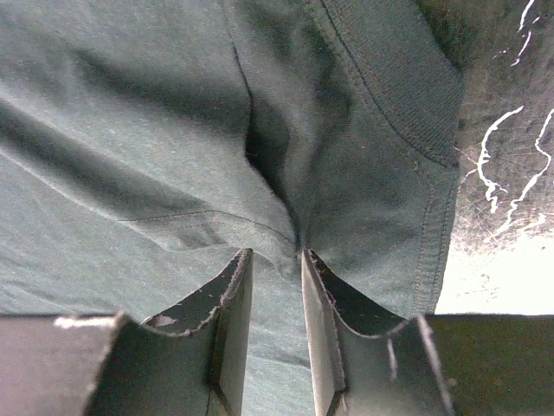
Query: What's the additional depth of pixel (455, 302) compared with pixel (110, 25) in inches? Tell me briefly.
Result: Relative to the camera, pixel (455, 302) is deeper than pixel (110, 25) by 1.2 inches.
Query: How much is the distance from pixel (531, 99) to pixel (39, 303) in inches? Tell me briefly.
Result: The 3D distance between pixel (531, 99) and pixel (39, 303) comes to 18.2 inches.
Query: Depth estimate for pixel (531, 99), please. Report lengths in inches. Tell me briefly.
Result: The distance from the camera to pixel (531, 99) is 4.0 inches.
